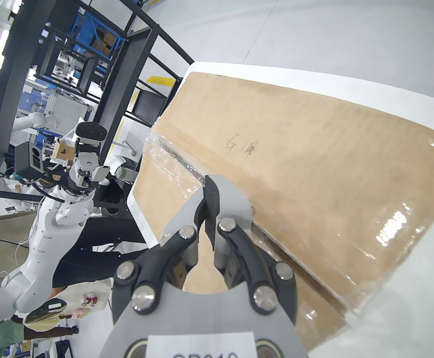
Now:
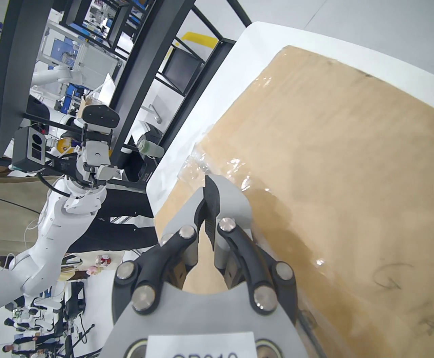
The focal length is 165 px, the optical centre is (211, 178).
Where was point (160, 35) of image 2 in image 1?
[126, 78]
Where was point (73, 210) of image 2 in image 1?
[64, 220]
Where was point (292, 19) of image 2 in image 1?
[234, 56]
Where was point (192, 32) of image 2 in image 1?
[154, 76]
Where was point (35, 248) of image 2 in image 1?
[26, 264]
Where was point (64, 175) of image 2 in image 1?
[57, 185]
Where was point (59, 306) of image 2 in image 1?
out of view
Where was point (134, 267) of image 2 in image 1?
on the gripper
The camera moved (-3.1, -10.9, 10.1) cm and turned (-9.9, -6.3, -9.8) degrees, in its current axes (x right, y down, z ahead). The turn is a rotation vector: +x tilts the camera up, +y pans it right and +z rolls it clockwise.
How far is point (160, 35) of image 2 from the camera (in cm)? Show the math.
In image 1: (126, 78)
Lens distortion: too large to triangulate
Estimated depth ≈ 50.2 cm
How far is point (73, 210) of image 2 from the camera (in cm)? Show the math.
In image 1: (64, 220)
Lens distortion: too large to triangulate
Estimated depth ≈ 36.1 cm
